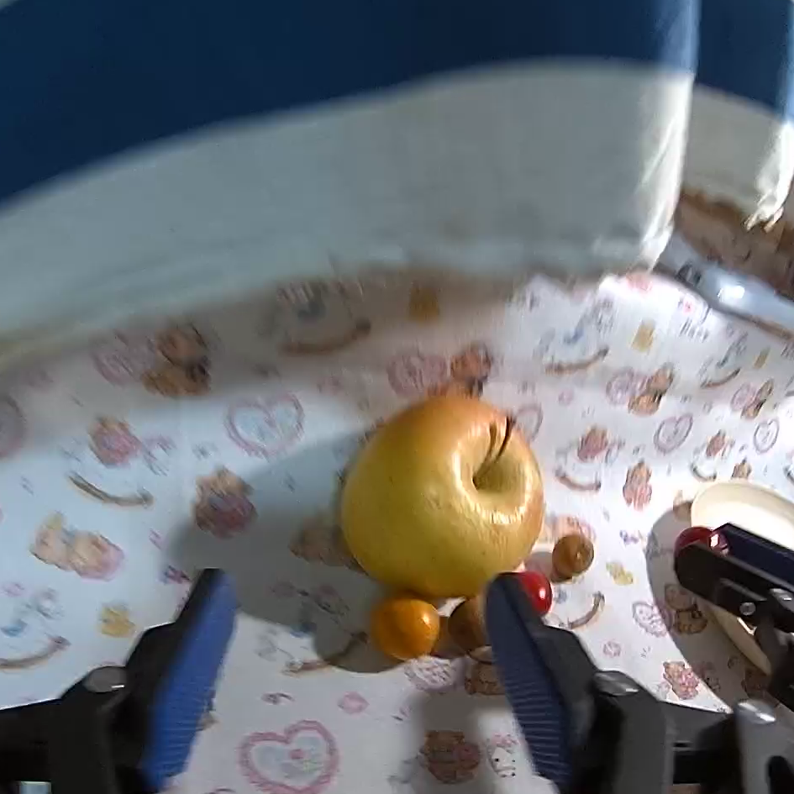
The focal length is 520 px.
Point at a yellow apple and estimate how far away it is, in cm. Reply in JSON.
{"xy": [443, 493], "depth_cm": 19.2}
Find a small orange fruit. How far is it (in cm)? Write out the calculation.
Location: (406, 626)
Opposite edges: (369, 625), (439, 631)
Span in pixels = √((439 - 369)² + (631 - 625)²) = 70 px
True span ≈ 2.8 cm
Distance = focal length × true span / span in pixels = 520 × 2.8 / 70 = 20.8 cm
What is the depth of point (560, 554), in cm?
25.1
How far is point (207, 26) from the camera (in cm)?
9.2
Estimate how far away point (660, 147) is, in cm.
8.7
